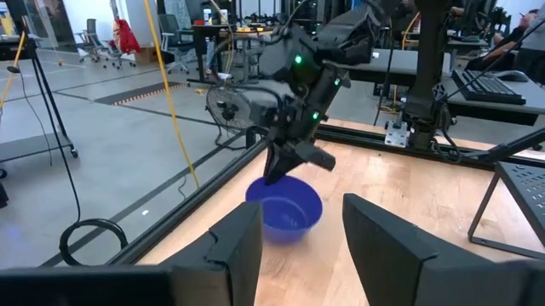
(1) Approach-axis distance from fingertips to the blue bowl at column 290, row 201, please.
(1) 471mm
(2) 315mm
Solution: 2
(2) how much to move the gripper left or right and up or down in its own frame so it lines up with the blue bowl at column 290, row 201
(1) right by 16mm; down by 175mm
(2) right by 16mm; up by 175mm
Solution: 1
